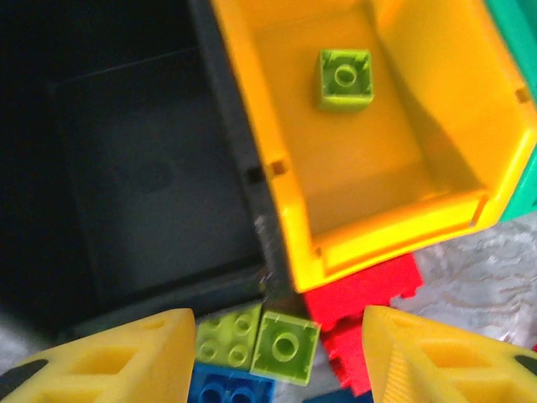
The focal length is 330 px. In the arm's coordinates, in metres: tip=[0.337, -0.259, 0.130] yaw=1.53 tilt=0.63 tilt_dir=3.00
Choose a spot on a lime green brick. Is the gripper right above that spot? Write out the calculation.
Lime green brick: pixel (286, 344)
Where the gripper would land: (265, 298)
Error right in the image ~ 0.012 m
Error up in the image ~ -0.027 m
Image right, in the arm's axes = (cos(yaw), sin(yaw)) = (cos(1.53), sin(1.53)) = (0.041, 0.999)
Image up, in the arm's axes = (-sin(yaw), cos(yaw)) = (-0.999, 0.041)
Move = error right * image right + error up * image up = 0.012 * (0.041, 0.999) + (-0.027) * (-0.999, 0.041) = (0.027, 0.011) m
Target = tip + move = (0.337, -0.259) + (0.027, 0.011) = (0.364, -0.248) m
Length of the move = sqrt(0.027**2 + 0.011**2) = 0.029 m
Lined up (within 0.02 m)? 0.029 >= 0.02, so no
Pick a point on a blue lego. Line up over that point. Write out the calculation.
Blue lego: pixel (215, 384)
Where the gripper would land: (265, 298)
Error right in the image ~ -0.026 m
Error up in the image ~ -0.046 m
Image right, in the arm's axes = (cos(yaw), sin(yaw)) = (cos(1.53), sin(1.53)) = (0.041, 0.999)
Image up, in the arm's axes = (-sin(yaw), cos(yaw)) = (-0.999, 0.041)
Move = error right * image right + error up * image up = -0.026 * (0.041, 0.999) + (-0.046) * (-0.999, 0.041) = (0.045, -0.028) m
Target = tip + move = (0.337, -0.259) + (0.045, -0.028) = (0.382, -0.287) m
Length of the move = sqrt(0.045**2 + (-0.028)**2) = 0.053 m
Lined up before moving (within 0.02 m)? 0.053 >= 0.02, so no
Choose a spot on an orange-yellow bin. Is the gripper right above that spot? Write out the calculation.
Orange-yellow bin: pixel (418, 170)
Where the gripper would land: (265, 298)
Error right in the image ~ 0.100 m
Error up in the image ~ 0.077 m
Image right, in the arm's axes = (cos(yaw), sin(yaw)) = (cos(1.53), sin(1.53)) = (0.041, 0.999)
Image up, in the arm's axes = (-sin(yaw), cos(yaw)) = (-0.999, 0.041)
Move = error right * image right + error up * image up = 0.100 * (0.041, 0.999) + 0.077 * (-0.999, 0.041) = (-0.073, 0.103) m
Target = tip + move = (0.337, -0.259) + (-0.073, 0.103) = (0.264, -0.156) m
Length of the move = sqrt((-0.073)**2 + 0.103**2) = 0.126 m
Lined up (within 0.02 m)? 0.126 >= 0.02, so no
